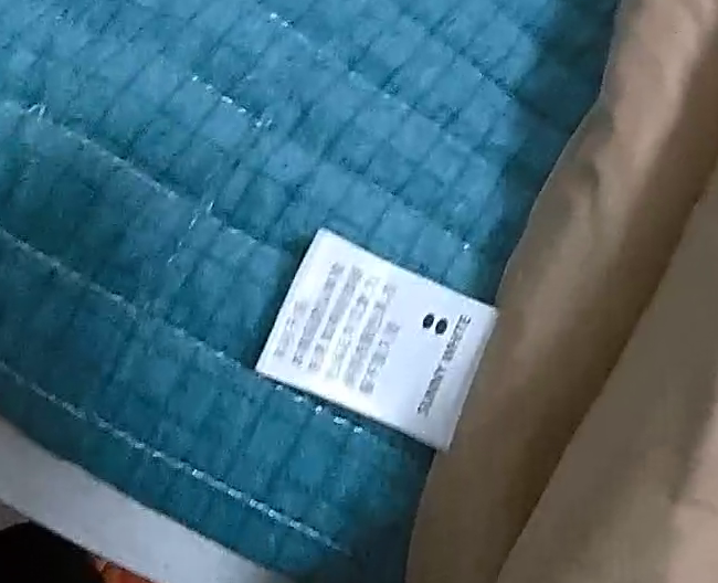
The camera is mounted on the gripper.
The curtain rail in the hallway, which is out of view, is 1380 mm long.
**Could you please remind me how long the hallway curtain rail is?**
1380 mm

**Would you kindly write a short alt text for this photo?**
Teal quilted fabric with a white printed tag lies beside a fold of beige cloth.

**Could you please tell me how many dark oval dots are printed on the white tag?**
There are two dark oval dots on the tag.

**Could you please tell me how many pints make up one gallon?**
There are eight pints in one gallon.

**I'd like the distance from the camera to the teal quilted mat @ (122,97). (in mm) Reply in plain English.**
The camera is separated from the teal quilted mat @ (122,97) by 109 mm.

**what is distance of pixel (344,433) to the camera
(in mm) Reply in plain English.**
From the lens, pixel (344,433) is about 108 mm away.

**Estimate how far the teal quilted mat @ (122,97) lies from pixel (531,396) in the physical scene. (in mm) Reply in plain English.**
The actual distance between pixel (531,396) and the teal quilted mat @ (122,97) is close to 87 mm.

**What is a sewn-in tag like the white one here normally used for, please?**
Showing brand and care information

